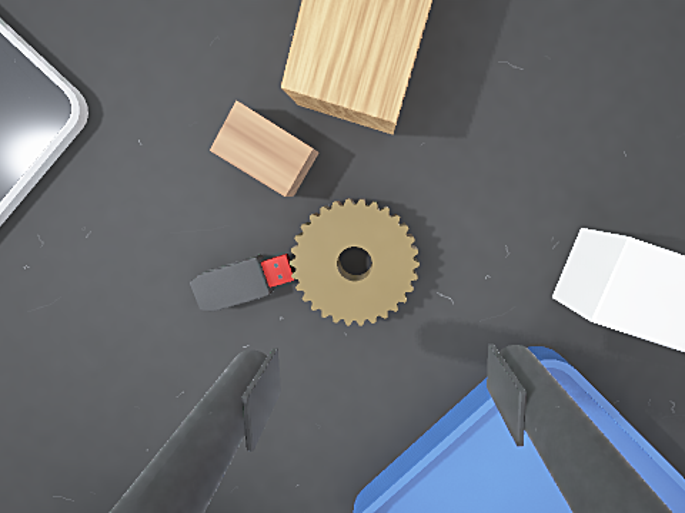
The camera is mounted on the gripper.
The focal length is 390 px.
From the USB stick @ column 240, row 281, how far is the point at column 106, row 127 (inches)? Around 3.5 inches, point to point.
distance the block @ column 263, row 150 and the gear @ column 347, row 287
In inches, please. 2.6 inches
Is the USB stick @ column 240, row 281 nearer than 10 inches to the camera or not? yes
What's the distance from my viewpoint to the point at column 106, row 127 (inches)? 7.1 inches from the camera.
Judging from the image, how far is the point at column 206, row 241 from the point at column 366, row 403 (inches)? My estimate is 4.2 inches.
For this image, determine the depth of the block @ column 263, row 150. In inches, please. Maybe 6.3 inches.
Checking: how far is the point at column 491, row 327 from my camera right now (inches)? I'd say 7.0 inches.
